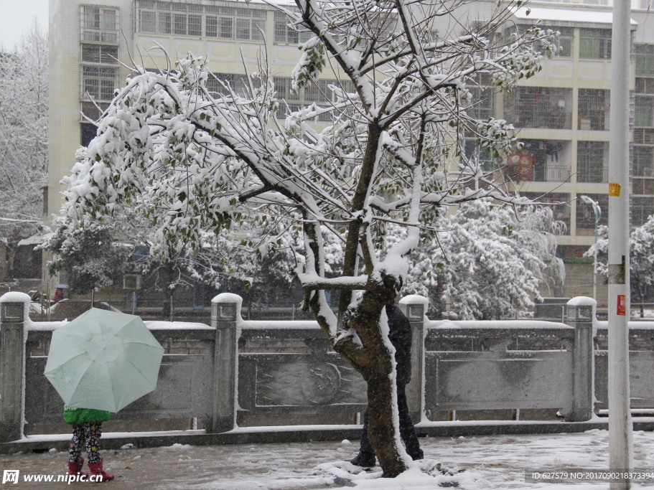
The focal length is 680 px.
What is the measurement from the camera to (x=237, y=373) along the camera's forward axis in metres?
8.08

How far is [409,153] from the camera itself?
689cm

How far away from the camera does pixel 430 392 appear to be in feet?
27.9

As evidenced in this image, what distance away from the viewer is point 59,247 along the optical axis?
27.3m

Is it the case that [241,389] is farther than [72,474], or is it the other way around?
[241,389]

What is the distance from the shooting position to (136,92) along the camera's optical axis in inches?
212

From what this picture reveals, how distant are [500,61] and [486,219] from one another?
19902 millimetres

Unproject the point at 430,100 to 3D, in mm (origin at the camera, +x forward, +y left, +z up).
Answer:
(6998, -1056, 1482)

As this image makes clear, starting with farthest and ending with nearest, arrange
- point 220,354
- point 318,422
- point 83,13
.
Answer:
point 83,13
point 318,422
point 220,354

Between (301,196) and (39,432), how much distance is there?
5.95m

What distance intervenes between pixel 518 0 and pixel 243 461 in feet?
17.2

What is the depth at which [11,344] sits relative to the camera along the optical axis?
7.45 m

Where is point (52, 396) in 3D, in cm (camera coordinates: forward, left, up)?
(760, 307, -169)

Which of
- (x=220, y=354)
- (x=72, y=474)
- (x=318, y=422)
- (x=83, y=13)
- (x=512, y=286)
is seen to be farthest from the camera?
(x=83, y=13)

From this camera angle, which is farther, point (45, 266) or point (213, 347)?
point (45, 266)

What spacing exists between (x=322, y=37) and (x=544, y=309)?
3014 centimetres

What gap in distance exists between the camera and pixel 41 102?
42288 mm

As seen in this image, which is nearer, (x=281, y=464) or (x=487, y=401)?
(x=281, y=464)

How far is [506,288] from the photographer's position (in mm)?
24815

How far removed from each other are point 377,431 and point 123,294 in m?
30.7

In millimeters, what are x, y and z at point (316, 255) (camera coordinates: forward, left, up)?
(6503, 96, -96)

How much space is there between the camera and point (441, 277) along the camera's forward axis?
24.8 metres

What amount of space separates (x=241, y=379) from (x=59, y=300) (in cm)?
2099
